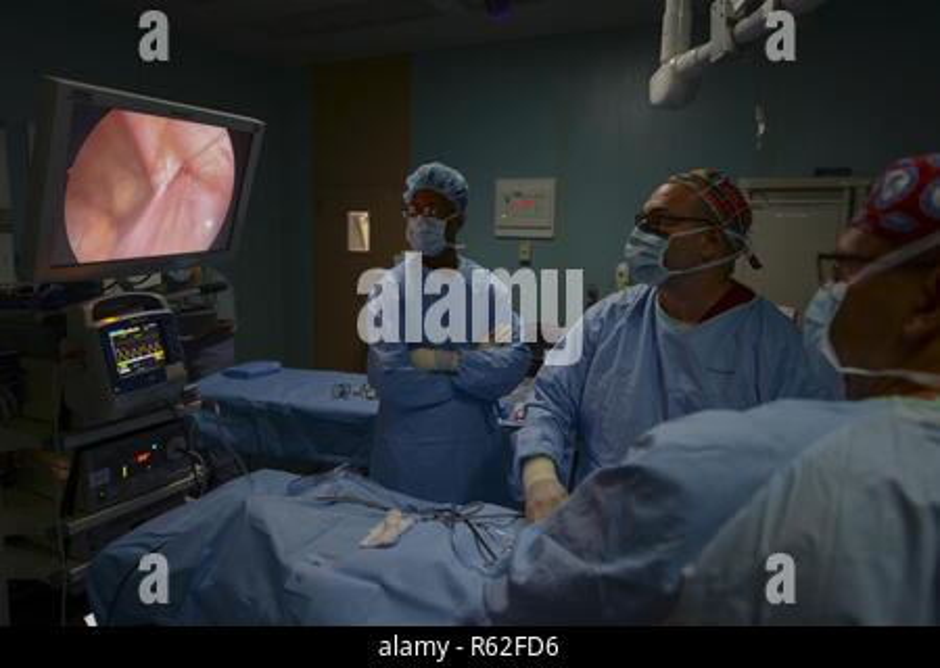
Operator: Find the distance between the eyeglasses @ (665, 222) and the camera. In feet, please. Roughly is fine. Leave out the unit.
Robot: 6
